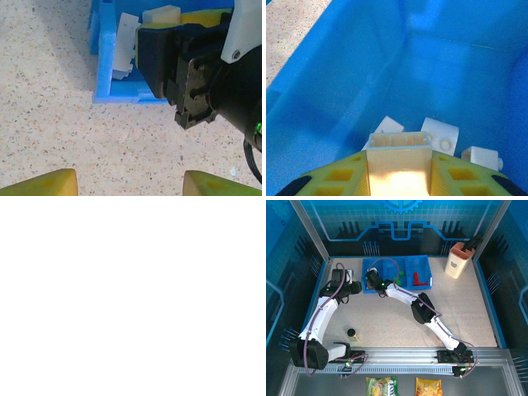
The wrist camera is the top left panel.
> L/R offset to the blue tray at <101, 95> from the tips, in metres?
Left by 0.025 m.
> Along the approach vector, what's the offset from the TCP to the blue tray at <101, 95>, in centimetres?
Roughly 14.4 cm.
